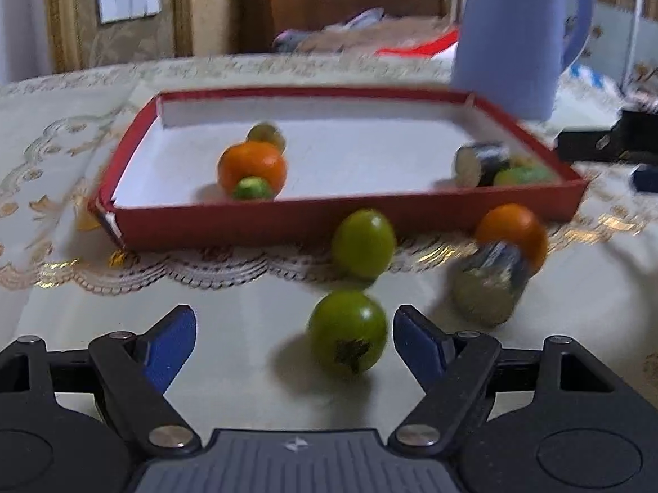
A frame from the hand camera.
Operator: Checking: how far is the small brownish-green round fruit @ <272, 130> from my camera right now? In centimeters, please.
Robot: 31.1 cm
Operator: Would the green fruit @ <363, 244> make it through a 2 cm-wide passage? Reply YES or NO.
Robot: NO
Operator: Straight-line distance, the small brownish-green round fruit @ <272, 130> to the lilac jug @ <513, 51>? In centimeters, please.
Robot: 32.7 cm
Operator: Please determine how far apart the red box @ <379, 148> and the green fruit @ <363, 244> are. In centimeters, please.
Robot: 16.3 cm
